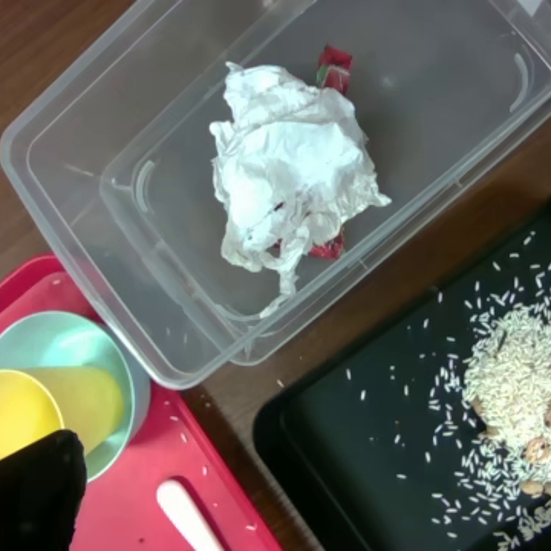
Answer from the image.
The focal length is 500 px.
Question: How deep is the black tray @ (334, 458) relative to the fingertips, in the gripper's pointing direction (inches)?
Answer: Around 8 in to go.

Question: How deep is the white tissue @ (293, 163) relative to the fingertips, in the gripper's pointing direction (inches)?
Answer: Around 9 in to go.

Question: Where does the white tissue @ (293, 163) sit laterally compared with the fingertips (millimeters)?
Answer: It's 19 mm left.

